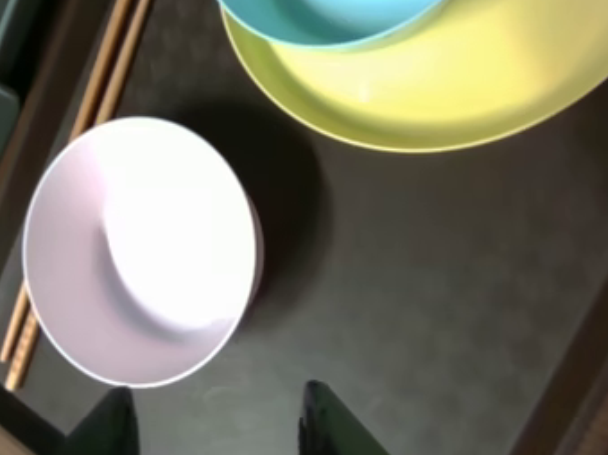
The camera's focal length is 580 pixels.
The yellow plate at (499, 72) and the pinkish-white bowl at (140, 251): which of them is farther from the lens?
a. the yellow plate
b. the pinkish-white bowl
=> b. the pinkish-white bowl
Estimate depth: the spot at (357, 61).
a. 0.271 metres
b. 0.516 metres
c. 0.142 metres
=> a. 0.271 metres
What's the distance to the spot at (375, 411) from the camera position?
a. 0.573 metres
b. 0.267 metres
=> b. 0.267 metres
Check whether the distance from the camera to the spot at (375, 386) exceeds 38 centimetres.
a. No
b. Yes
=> a. No
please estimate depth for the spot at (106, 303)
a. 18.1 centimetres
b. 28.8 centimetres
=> b. 28.8 centimetres
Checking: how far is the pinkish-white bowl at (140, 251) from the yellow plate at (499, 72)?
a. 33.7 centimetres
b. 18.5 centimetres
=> b. 18.5 centimetres
